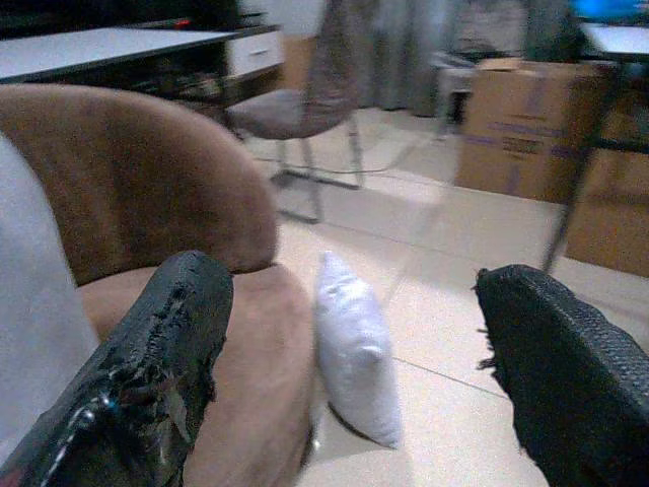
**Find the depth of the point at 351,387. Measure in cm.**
approximately 76.9 cm

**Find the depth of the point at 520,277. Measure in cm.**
approximately 8.3 cm

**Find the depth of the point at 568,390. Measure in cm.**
approximately 7.0 cm

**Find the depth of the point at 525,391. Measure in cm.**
approximately 8.3 cm

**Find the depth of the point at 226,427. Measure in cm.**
approximately 54.5 cm

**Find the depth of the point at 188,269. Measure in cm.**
approximately 8.3 cm

